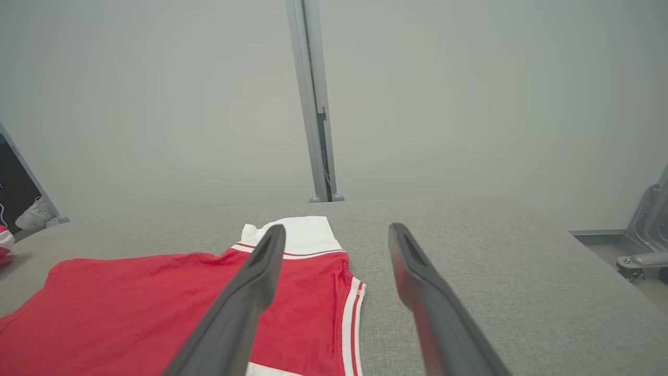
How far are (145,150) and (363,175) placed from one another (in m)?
0.66

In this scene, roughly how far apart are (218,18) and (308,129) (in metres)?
0.33

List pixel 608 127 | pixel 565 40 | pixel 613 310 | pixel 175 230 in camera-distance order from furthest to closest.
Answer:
pixel 608 127 → pixel 565 40 → pixel 175 230 → pixel 613 310

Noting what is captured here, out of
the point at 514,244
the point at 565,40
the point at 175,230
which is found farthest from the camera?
the point at 565,40

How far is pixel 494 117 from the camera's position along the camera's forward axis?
66.1cm

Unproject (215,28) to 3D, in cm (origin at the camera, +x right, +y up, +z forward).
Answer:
(-28.1, 43.0, 60.4)

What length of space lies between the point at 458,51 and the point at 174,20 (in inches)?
26.77

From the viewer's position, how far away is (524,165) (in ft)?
2.35

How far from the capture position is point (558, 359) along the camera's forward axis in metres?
0.21

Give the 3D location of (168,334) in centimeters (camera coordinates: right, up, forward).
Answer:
(-16.5, -12.6, 25.5)

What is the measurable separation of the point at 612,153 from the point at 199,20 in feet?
3.70

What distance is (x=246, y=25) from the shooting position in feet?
1.96

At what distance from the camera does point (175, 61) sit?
0.64 metres

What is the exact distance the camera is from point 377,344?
23.5 cm

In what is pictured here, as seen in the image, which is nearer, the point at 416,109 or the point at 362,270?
the point at 362,270

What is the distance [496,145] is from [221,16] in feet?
2.51

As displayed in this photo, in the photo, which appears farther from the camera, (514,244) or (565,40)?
(565,40)

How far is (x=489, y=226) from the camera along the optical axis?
38.5cm

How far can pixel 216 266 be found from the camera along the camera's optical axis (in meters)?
0.34

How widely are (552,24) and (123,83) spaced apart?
3.512 ft

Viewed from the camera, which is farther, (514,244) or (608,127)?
(608,127)

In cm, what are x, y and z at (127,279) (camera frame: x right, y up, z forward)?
(-27.3, -9.3, 33.4)

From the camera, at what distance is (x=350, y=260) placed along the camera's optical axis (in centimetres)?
33.5
